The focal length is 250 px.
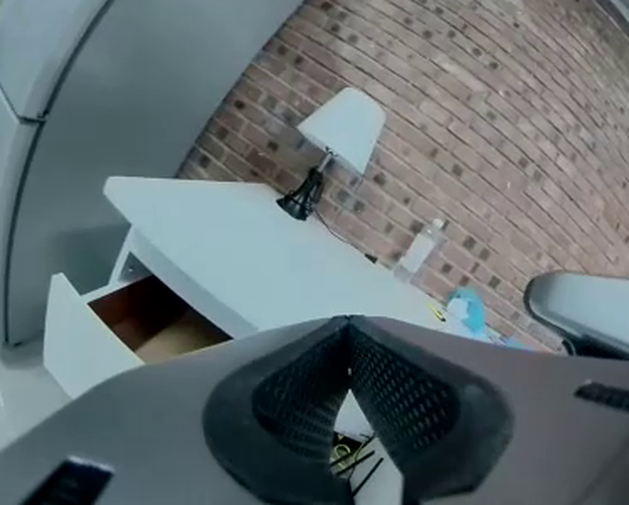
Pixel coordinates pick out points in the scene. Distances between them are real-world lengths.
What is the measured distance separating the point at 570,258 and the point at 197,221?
48.30 inches

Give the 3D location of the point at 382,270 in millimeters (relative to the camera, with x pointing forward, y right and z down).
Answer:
(760, 203, 57)

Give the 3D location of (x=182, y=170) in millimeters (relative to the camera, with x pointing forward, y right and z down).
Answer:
(833, -477, -271)

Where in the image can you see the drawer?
(118,329)

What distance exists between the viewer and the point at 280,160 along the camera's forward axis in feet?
2.570

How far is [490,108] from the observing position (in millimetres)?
644

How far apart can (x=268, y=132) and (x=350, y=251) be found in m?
0.467

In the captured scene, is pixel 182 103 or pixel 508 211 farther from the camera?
pixel 508 211

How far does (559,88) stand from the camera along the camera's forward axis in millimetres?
570

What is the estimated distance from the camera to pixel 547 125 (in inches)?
24.48

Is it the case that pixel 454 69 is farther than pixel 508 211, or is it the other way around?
pixel 508 211

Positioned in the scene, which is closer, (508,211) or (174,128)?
(174,128)

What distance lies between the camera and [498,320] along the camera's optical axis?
83.1 cm

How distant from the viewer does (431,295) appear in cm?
83.4

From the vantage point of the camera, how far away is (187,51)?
1.444 feet

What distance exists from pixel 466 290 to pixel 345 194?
0.535 meters

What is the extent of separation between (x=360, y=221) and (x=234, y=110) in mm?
569

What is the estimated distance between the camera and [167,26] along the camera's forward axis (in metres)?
0.345
